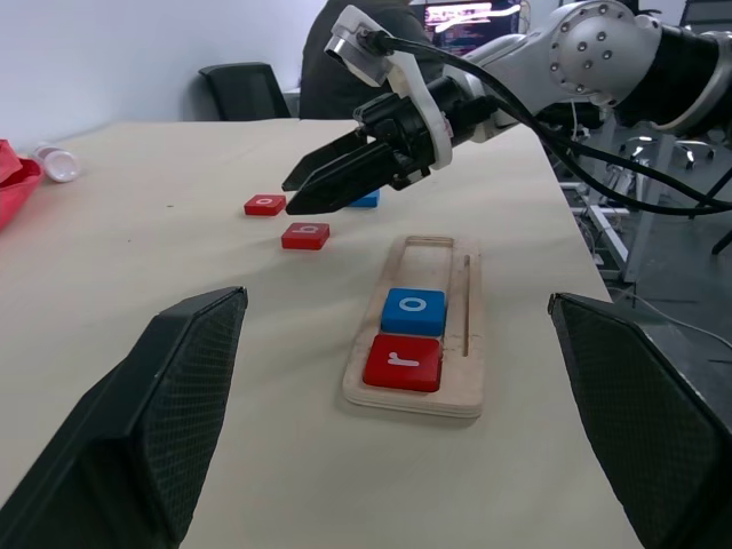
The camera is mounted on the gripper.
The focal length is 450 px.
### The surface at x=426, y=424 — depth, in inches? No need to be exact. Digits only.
7

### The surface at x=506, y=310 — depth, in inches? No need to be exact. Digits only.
10

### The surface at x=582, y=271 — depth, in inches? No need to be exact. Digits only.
11

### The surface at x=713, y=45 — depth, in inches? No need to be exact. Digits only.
10

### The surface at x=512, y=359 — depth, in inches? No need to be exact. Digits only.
9

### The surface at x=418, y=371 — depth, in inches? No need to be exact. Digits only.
8

